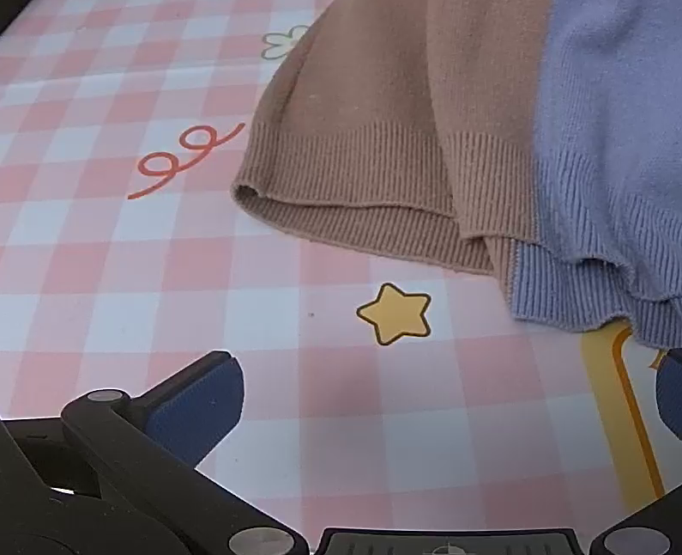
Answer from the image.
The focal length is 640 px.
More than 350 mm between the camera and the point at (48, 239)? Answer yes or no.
No
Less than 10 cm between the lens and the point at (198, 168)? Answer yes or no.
No
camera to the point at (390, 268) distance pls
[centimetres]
23.1 cm
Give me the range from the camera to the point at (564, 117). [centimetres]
22.9 cm
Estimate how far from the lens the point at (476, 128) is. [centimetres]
23.2 cm
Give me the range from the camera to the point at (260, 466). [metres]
0.186 m
